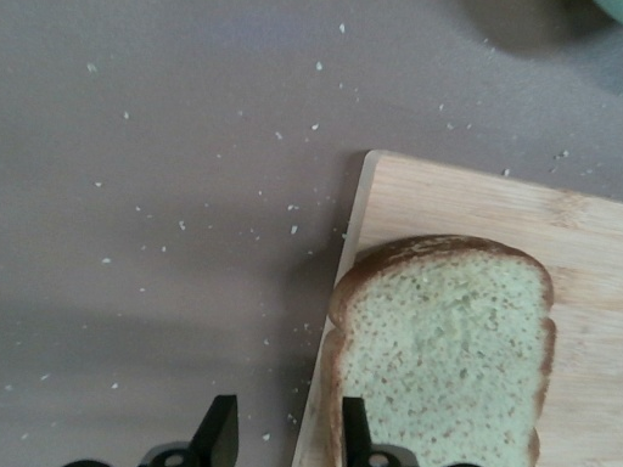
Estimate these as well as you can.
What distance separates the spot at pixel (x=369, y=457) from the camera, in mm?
About 115 millimetres
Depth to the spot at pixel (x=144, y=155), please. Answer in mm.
About 189 millimetres
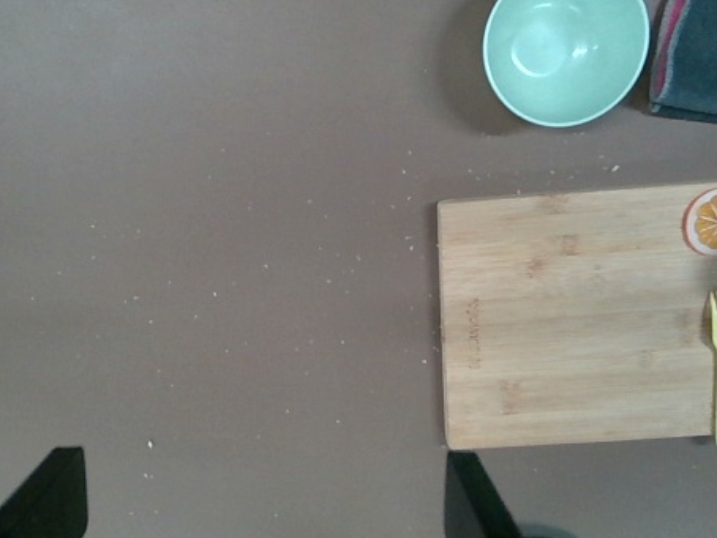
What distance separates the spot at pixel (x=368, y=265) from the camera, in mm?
About 552 millimetres
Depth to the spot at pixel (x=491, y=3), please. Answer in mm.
About 491 millimetres
